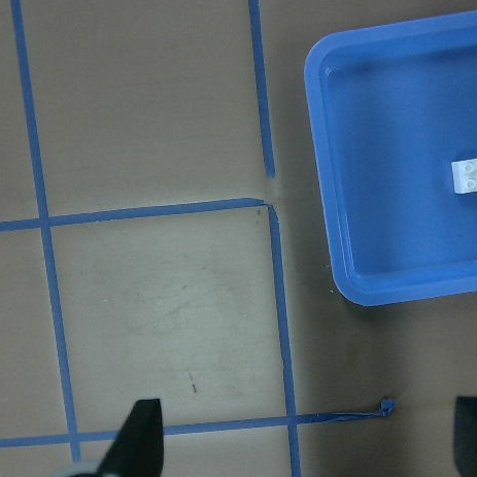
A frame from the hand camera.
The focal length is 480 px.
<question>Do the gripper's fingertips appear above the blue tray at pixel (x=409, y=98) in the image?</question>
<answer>No</answer>
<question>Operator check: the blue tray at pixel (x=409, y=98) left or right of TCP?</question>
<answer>Right</answer>
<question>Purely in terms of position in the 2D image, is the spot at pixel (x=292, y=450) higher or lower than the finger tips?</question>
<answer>Lower</answer>
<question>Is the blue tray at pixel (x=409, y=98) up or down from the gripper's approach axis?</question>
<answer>Up</answer>
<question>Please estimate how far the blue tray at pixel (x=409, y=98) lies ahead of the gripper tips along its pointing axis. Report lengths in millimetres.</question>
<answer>345 millimetres</answer>
